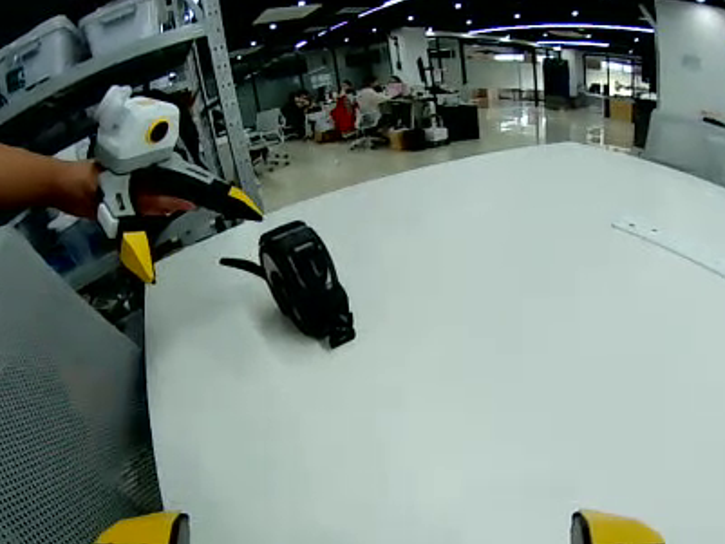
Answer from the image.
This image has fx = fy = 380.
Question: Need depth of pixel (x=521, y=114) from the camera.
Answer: 5161 millimetres

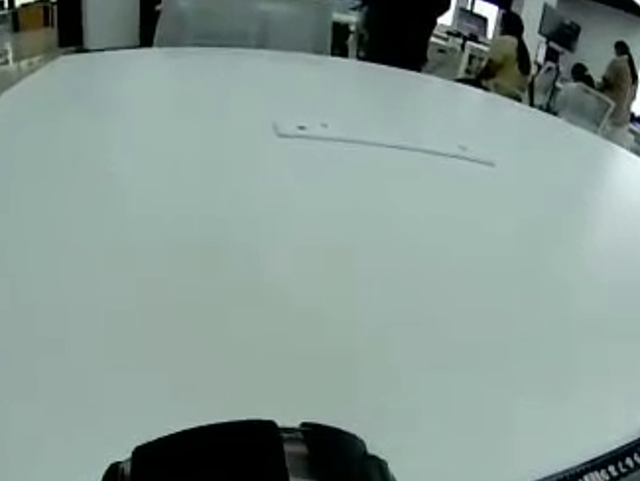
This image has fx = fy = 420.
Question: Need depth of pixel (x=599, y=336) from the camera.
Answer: 278 millimetres

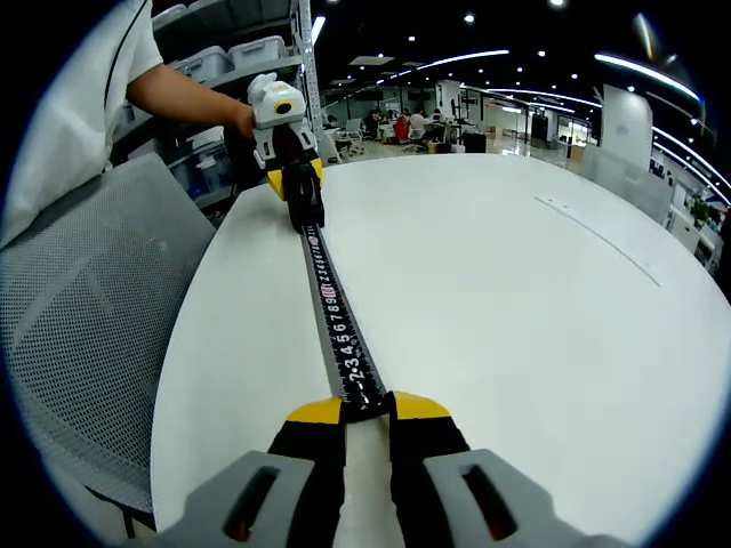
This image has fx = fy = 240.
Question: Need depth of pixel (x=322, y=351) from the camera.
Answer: 158 millimetres

